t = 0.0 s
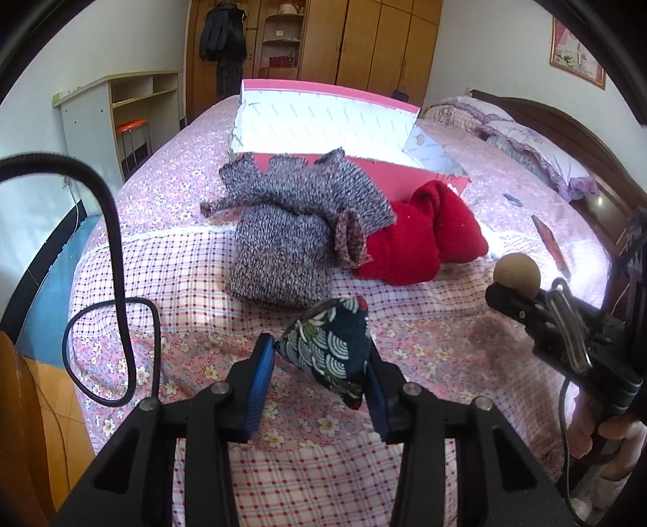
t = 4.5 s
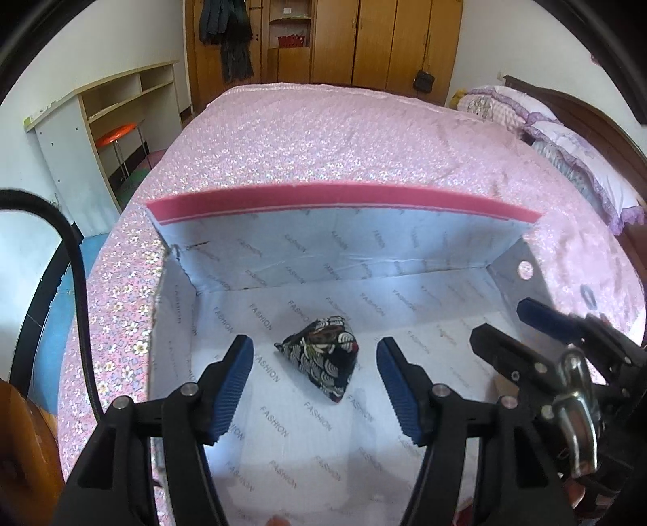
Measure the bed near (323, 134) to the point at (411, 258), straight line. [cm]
34.1
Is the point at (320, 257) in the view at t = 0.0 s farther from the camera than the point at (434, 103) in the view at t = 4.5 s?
no
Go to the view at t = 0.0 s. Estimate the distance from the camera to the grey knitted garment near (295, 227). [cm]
16.4
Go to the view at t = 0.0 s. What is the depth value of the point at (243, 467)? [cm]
10.2
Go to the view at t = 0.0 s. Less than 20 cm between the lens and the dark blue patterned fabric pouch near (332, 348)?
yes
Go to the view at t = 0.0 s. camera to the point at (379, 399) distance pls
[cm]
7.6
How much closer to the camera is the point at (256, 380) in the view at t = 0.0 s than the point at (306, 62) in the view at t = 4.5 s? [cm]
167.3
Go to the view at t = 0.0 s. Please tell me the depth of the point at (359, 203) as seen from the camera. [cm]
16.9
